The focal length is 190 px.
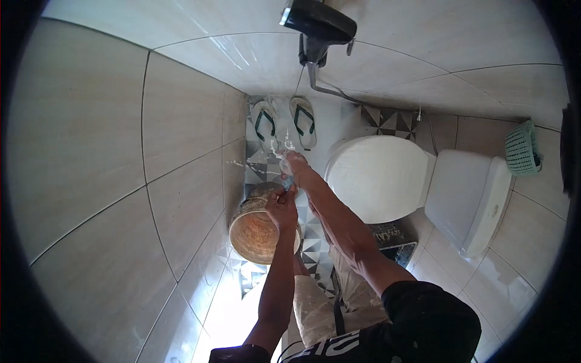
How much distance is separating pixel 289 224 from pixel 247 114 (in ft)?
2.27

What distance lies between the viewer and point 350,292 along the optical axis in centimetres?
44.3

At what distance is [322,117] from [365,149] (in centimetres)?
43.1

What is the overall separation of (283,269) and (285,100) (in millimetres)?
786

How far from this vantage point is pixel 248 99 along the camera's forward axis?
952mm

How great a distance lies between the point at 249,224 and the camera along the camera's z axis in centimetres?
96.0

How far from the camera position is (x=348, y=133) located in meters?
1.00

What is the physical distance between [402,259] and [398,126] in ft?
2.80

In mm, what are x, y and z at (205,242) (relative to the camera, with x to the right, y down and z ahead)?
(-262, 279, 482)

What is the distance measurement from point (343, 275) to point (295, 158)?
442 millimetres

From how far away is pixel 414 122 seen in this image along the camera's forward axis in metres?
0.98

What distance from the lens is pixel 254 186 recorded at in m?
1.04

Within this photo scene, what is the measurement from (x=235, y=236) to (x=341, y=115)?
826 millimetres

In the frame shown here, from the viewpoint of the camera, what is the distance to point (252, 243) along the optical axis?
835 millimetres

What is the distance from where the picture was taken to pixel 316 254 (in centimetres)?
115.0

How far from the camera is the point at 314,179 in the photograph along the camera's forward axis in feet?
1.47

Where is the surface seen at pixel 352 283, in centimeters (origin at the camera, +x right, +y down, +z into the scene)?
(19.7, 41.8, 46.1)

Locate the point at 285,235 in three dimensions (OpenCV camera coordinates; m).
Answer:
(-0.013, 0.197, 0.413)
